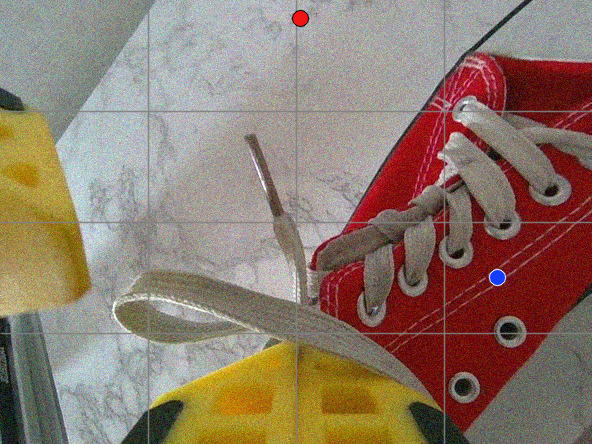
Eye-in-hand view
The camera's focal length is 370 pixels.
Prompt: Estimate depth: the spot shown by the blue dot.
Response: 9.7 centimetres.

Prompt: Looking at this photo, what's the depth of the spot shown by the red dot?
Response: 27.1 centimetres.

